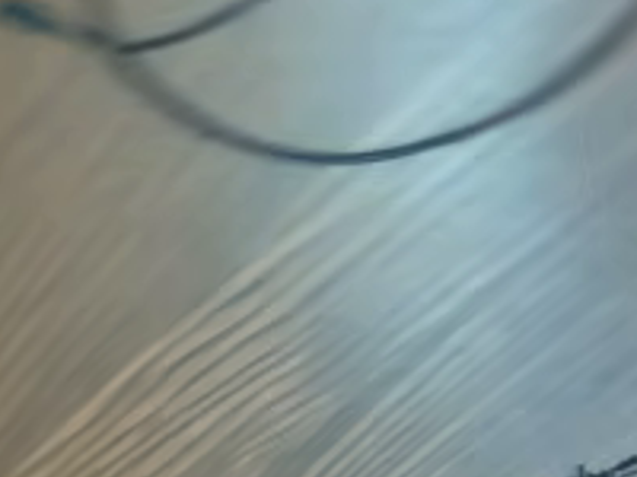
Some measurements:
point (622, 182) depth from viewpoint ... 0.405 meters
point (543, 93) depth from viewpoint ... 0.406 meters
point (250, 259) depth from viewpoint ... 0.448 meters
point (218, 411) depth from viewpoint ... 0.464 meters
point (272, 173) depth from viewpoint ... 0.438 meters
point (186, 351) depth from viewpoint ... 0.463 meters
